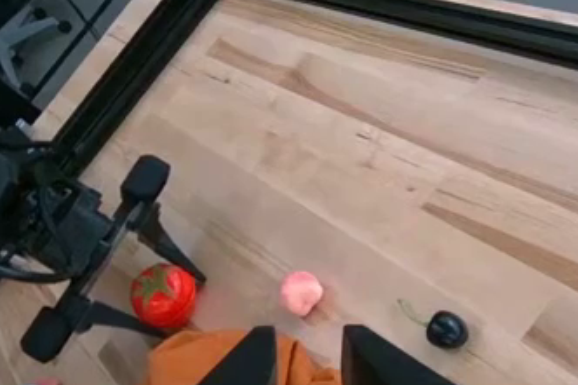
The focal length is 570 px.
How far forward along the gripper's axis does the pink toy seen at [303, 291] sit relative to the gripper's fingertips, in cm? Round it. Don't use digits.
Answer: twenty-eight centimetres
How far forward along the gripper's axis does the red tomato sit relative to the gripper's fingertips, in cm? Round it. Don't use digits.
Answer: thirty-three centimetres
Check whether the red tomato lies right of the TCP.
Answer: no
